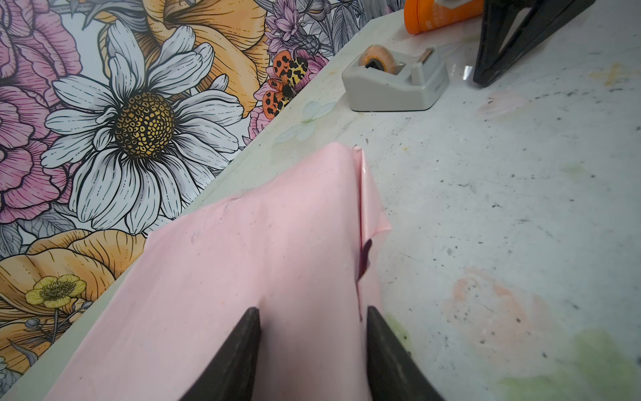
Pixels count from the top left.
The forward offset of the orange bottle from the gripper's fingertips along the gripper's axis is 34 cm.
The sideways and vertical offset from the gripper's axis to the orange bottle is 17 cm right and 16 cm up.
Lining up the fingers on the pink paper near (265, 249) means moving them 2 cm left and 1 cm up.
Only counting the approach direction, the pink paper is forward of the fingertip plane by 3 cm.
